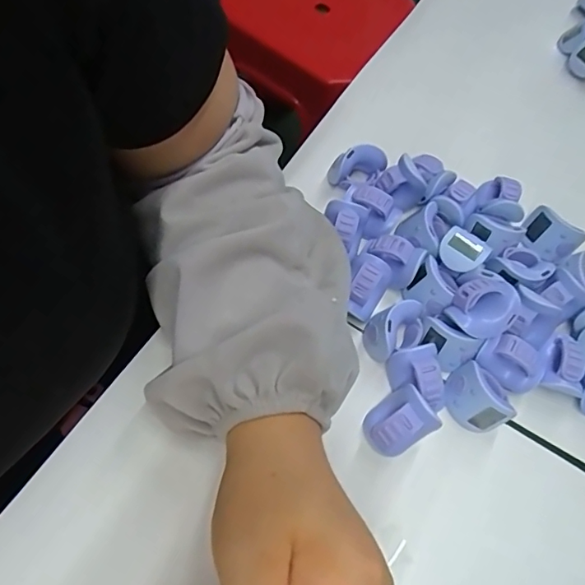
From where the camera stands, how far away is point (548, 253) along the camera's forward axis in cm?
36.4

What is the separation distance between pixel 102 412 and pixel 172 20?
207 millimetres

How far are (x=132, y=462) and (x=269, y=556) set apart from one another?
123 millimetres

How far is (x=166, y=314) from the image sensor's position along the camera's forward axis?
0.283 metres

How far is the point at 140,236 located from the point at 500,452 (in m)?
0.259

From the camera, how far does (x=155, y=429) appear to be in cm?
27.5

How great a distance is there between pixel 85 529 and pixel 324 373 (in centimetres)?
15.4

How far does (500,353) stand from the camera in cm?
30.3

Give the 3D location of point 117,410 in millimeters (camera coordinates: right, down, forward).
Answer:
(-97, 65, 275)

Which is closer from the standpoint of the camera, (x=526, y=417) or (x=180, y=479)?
(x=180, y=479)

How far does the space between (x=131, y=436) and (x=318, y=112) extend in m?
0.662

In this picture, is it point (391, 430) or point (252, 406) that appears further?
point (391, 430)

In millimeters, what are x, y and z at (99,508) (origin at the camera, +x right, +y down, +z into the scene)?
(-102, 114, 261)

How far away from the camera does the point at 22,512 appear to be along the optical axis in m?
0.255

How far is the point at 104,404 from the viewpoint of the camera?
275 mm

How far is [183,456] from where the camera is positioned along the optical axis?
272 mm

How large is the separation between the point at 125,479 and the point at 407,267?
0.210m

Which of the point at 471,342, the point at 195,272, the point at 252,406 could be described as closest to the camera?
the point at 252,406

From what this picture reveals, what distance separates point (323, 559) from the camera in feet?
0.569

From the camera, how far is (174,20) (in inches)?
9.53

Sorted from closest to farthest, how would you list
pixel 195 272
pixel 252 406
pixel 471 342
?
pixel 252 406 < pixel 195 272 < pixel 471 342

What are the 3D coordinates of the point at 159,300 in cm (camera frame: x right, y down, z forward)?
(-7.6, 0.5, 28.2)

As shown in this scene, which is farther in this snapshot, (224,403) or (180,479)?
(180,479)
